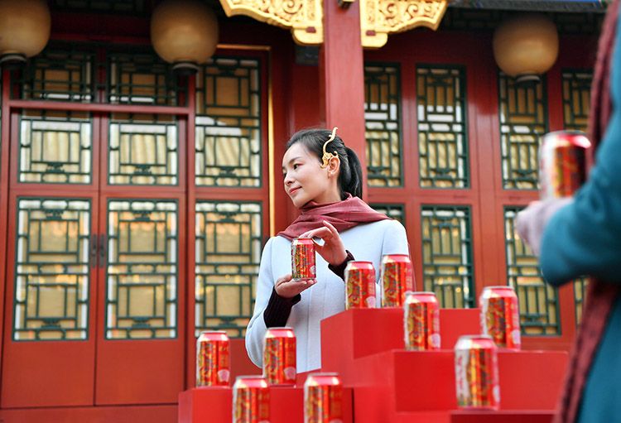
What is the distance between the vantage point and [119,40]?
575 centimetres

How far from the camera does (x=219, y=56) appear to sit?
5906 mm

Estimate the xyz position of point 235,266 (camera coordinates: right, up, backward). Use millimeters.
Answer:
(-457, -333, -5629)

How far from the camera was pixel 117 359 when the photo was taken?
538cm

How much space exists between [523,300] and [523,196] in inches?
26.9

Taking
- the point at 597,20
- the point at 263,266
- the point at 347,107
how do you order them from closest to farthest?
the point at 263,266 < the point at 347,107 < the point at 597,20

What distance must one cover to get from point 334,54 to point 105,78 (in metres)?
1.49

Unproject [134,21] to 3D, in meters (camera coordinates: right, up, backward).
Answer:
(-1.11, 1.20, -5.82)

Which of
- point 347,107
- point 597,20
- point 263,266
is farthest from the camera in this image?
point 597,20

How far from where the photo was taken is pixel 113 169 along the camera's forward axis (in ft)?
18.4

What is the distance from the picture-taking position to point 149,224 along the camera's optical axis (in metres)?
5.59

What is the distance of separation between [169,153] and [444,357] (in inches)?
154

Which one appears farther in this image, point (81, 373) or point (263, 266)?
point (81, 373)

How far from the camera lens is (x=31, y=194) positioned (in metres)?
5.46

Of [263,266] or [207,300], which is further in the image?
[207,300]

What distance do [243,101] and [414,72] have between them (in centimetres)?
114

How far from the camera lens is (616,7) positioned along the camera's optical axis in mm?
1222

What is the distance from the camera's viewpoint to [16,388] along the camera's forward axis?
525 centimetres

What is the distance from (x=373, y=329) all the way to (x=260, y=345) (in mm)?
650

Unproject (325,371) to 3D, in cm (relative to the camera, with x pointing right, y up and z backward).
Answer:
(4, -44, -256)

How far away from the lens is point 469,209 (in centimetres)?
591

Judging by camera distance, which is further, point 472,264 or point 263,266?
point 472,264

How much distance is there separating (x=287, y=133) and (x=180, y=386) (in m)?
1.68
